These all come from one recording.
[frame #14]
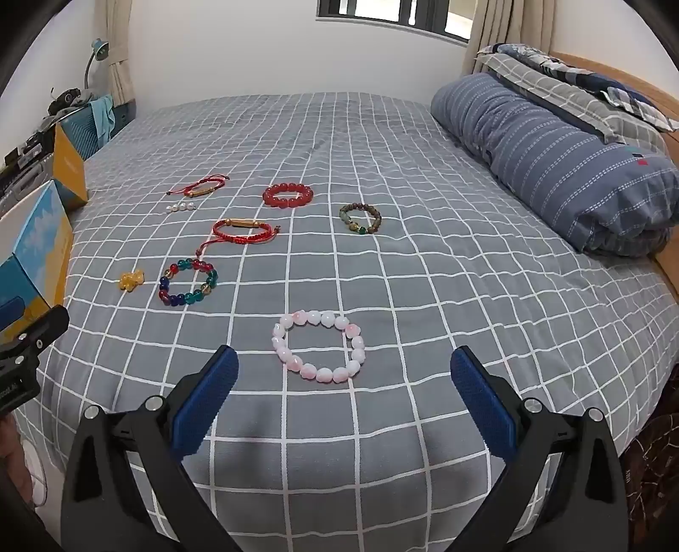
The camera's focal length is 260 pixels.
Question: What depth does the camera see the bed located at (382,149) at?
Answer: 61.2 centimeters

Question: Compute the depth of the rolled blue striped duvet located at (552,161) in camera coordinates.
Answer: 34.6 centimeters

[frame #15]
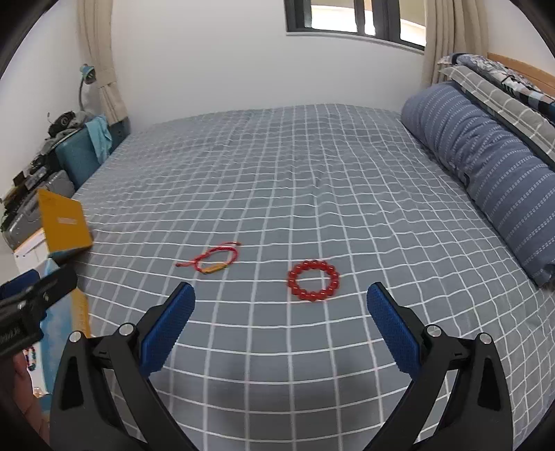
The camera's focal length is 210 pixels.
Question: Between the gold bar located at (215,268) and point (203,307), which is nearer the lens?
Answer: point (203,307)

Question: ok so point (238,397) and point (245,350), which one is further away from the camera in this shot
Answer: point (245,350)

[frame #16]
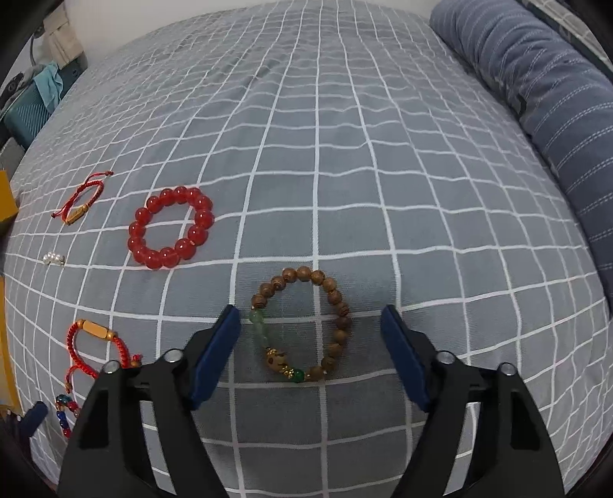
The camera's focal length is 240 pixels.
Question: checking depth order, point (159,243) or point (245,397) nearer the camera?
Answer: point (245,397)

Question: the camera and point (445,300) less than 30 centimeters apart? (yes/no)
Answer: yes

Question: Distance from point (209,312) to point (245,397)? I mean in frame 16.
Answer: 5.4 centimeters

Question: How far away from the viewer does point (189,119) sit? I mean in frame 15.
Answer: 91.1 centimeters

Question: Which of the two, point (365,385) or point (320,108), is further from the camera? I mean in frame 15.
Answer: point (320,108)

